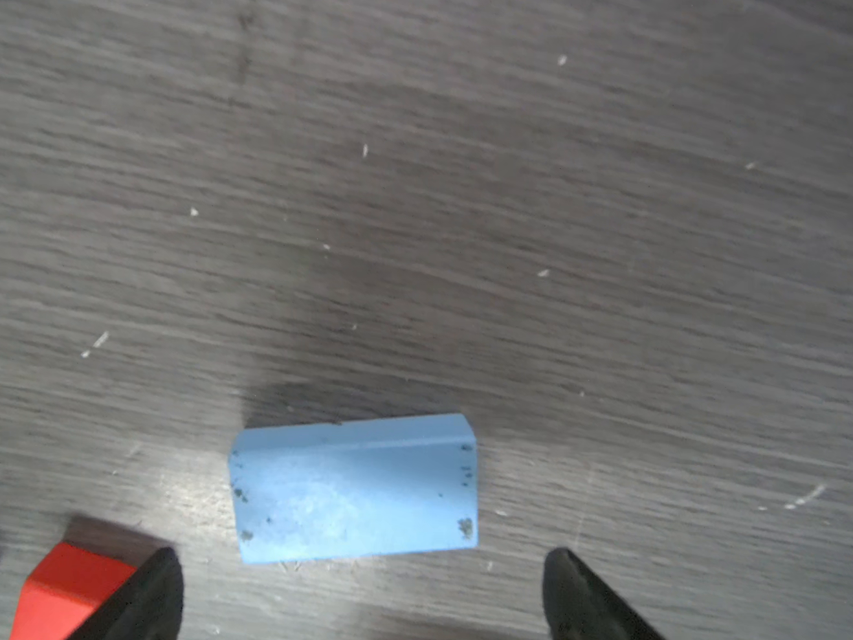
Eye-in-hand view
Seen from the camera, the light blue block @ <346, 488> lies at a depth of 10.6 cm.
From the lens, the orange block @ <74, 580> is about 11.5 cm away.
